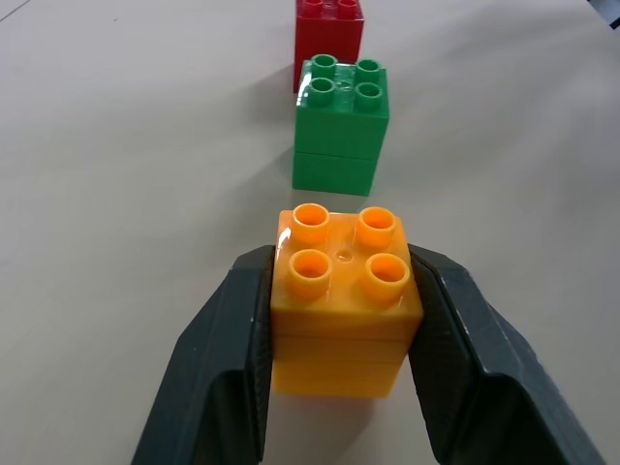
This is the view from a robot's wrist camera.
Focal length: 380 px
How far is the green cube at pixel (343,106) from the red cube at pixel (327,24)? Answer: around 0.067 metres
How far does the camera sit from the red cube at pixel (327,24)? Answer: around 0.175 metres
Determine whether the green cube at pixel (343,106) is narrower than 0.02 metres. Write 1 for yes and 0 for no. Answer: 0
